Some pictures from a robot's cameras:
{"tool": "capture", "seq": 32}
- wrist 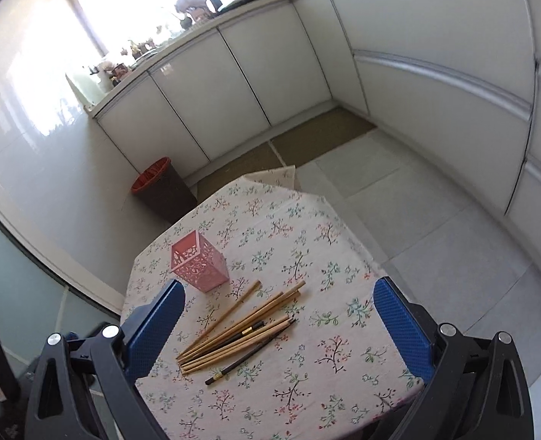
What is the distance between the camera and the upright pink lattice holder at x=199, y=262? 41.0 centimeters.
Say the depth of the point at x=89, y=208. 75.2 centimeters.
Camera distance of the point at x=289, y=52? 100.1 centimeters.
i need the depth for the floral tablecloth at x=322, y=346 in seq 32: 30.5 centimeters.
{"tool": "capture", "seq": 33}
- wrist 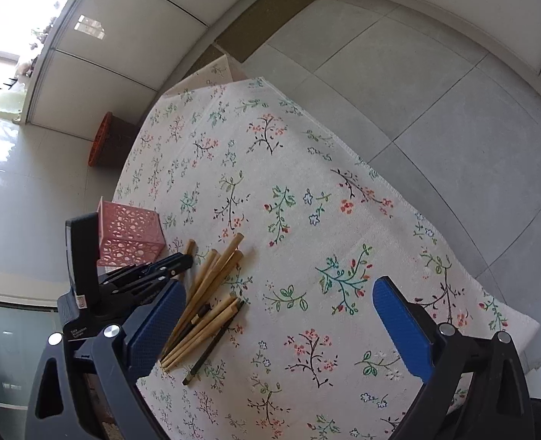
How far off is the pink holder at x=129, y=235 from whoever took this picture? 28.3 centimeters.
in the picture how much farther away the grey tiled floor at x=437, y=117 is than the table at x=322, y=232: 15.8 centimeters.
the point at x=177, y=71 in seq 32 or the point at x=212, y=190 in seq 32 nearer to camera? The point at x=177, y=71 in seq 32.
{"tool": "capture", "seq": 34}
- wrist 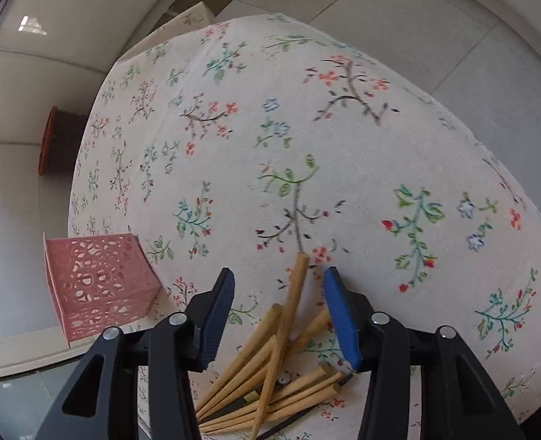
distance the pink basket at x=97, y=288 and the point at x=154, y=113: 17.1 centimeters.
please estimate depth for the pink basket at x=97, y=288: 14.5 centimeters.
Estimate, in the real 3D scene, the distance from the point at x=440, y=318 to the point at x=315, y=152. 11.6 centimeters.
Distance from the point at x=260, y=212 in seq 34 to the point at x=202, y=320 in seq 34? 7.8 centimeters.
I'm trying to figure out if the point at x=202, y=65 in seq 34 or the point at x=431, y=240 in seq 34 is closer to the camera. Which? The point at x=431, y=240 in seq 34.
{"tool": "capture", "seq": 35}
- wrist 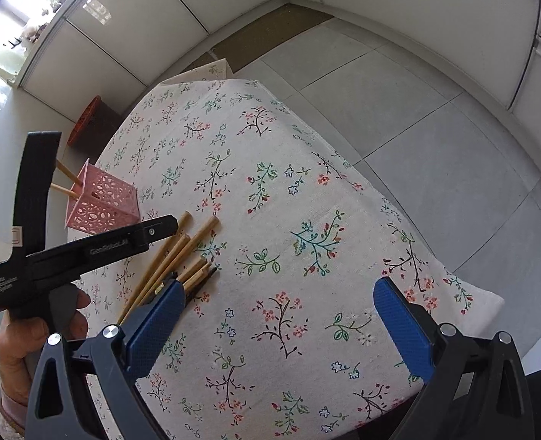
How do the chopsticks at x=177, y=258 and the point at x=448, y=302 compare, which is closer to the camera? The point at x=448, y=302.
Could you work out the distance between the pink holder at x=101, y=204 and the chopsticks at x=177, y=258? 13.7 centimeters.
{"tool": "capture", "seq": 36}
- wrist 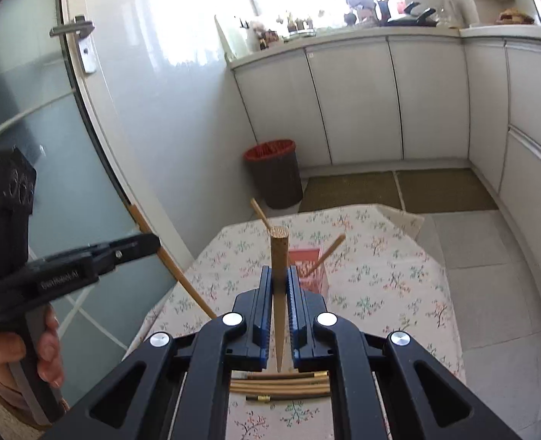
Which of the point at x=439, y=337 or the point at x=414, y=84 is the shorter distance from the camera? The point at x=439, y=337.
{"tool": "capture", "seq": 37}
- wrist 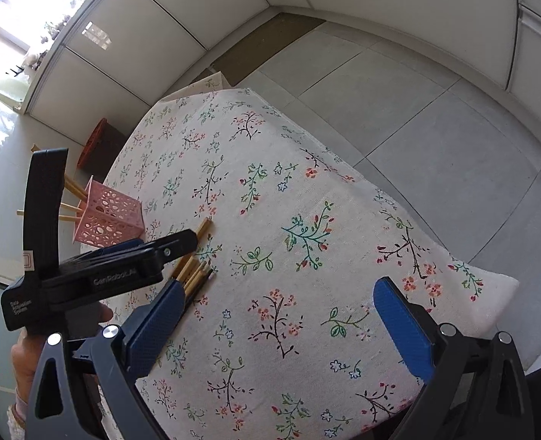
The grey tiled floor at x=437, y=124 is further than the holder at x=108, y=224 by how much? 10.8 centimeters.
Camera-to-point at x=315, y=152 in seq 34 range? 12.4 centimeters.
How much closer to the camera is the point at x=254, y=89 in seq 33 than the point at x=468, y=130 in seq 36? 54.6 centimeters.
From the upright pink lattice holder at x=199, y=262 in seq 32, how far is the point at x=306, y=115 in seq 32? 116.4 centimeters.
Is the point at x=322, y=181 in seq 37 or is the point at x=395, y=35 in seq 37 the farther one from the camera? The point at x=395, y=35 in seq 37.
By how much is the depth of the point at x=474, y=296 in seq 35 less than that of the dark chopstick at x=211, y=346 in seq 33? 10.1 centimeters.
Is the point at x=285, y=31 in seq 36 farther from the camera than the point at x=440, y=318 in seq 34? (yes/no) Yes.
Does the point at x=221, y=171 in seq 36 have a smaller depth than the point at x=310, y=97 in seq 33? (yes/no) No.
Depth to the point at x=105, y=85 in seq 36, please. 37.9 centimeters.
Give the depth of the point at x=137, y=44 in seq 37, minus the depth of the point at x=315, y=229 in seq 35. 52.5 centimeters.
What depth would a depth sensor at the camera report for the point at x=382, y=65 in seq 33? 41.4 centimeters.
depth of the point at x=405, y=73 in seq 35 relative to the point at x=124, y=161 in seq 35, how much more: 8.4 centimeters.
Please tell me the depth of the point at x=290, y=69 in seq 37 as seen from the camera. 67.9 centimeters.
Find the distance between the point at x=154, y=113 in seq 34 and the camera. 19.7 centimeters.
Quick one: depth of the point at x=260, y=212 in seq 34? 14.2 centimeters.
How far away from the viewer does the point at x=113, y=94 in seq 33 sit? 82.7 centimeters.
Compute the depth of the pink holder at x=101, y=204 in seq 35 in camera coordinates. 25.4 centimeters.
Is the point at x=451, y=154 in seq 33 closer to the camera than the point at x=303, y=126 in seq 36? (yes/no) Yes.
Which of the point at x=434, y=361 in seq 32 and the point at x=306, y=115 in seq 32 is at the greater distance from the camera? The point at x=306, y=115 in seq 32.
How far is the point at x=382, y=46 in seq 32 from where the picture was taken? 53.6 centimeters.
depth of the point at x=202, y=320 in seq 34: 7.9 centimeters.
